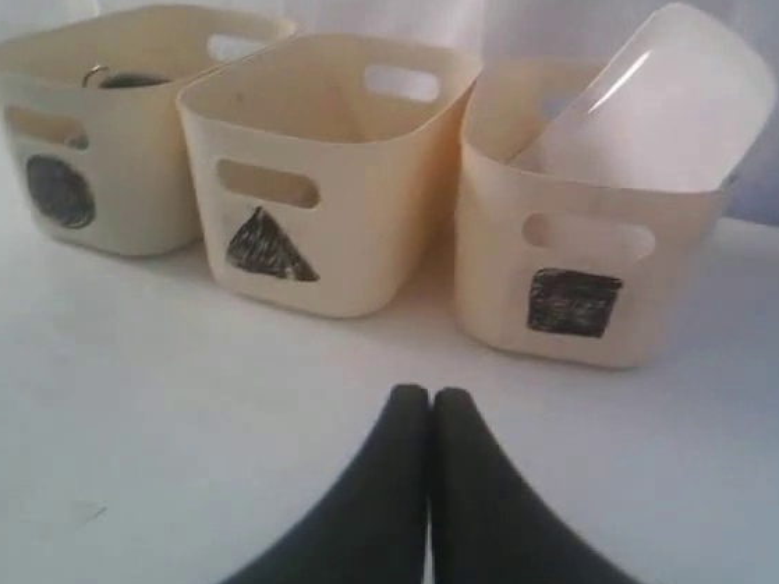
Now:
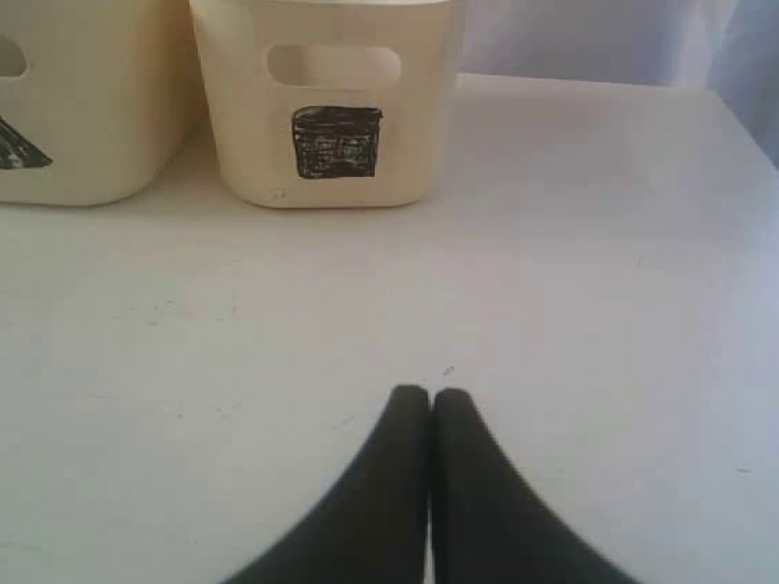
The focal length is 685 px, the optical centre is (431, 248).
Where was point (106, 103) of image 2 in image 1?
[372, 237]
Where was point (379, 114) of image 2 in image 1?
[620, 284]
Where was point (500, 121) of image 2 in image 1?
[733, 285]
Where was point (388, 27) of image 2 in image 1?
[649, 213]
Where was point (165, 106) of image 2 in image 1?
[415, 237]
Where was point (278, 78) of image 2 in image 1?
[527, 238]
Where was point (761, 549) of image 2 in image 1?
out of view
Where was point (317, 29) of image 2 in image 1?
[577, 206]
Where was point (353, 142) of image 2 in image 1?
[587, 305]
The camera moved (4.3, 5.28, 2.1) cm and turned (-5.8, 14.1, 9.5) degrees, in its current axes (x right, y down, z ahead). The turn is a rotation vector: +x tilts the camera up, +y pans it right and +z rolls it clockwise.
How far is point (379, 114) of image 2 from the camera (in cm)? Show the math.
Same point in image 1: (620, 284)
Lens distortion: small
Without the rotation = (620, 284) rotated by (5.8, -14.1, -9.5) degrees = (445, 198)
Disparity in y = 198 - 114 = 84 px
Pixels from centre = 198 - 248 = -50 px
Depth = (focal length × move down - pixels from centre × move ahead) / disparity = (685 × 5.28 - (-50) × 2.1) / 84 = (3616.8 - (-105)) / 84 = 3721.8 / 84 = 44.3 cm
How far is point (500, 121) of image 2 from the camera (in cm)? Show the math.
Same point in image 1: (733, 285)
Lens distortion: small
Without the rotation = (733, 285) rotated by (5.8, -14.1, -9.5) degrees = (545, 182)
Disparity in y = 182 - 121 = 61 px
Pixels from centre = 182 - 248 = -66 px
Depth = (focal length × move down - pixels from centre × move ahead) / disparity = (685 × 5.28 - (-66) × 2.1) / 61 = (3616.8 - (-138.6)) / 61 = 3755.4 / 61 = 61.6 cm
